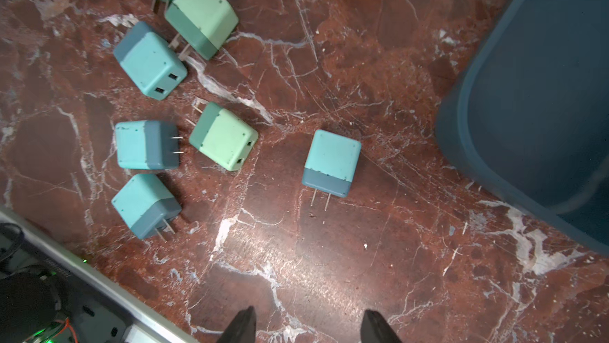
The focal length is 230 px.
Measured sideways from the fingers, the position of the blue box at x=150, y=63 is 5.4 inches left.
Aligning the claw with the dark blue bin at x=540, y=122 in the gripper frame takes 7.5 inches right and 1.9 inches up.
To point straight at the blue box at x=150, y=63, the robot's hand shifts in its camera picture up.
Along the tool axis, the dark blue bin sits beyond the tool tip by 5.2 inches.
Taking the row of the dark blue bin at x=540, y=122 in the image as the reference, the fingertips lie below it.
